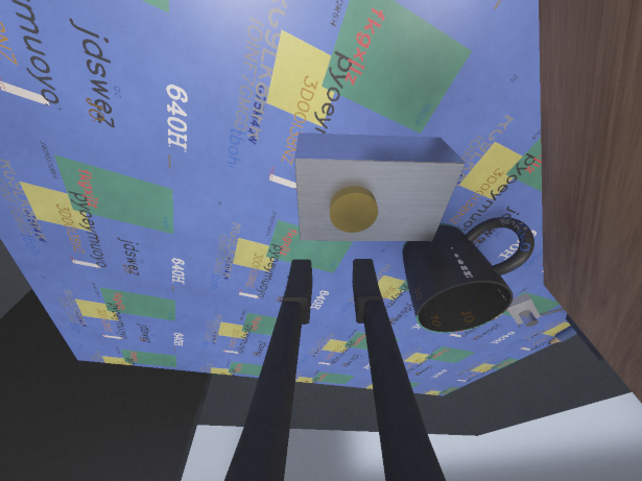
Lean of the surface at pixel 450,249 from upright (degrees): 5
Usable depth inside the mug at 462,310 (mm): 79
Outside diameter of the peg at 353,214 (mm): 35
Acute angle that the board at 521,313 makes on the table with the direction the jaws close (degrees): 49
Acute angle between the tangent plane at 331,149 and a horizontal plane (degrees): 90
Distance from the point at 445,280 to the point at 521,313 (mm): 257
